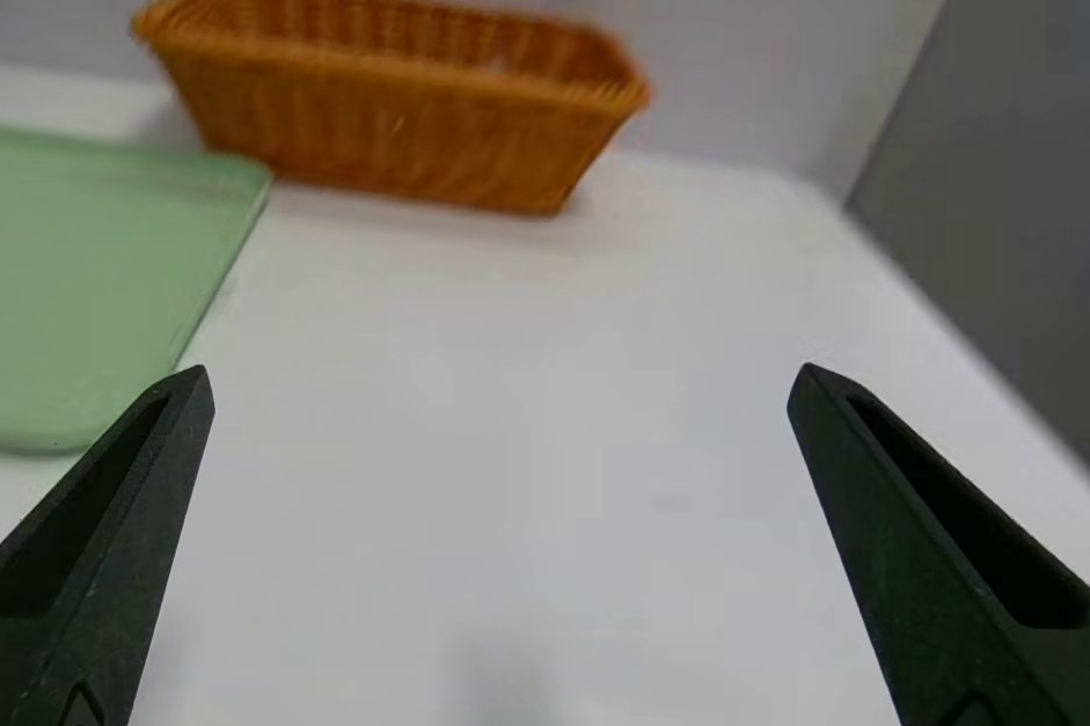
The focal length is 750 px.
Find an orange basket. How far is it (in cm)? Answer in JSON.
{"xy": [394, 96], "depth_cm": 40.4}
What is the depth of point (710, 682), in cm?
22.5
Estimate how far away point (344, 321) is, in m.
0.348
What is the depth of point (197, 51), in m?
0.389
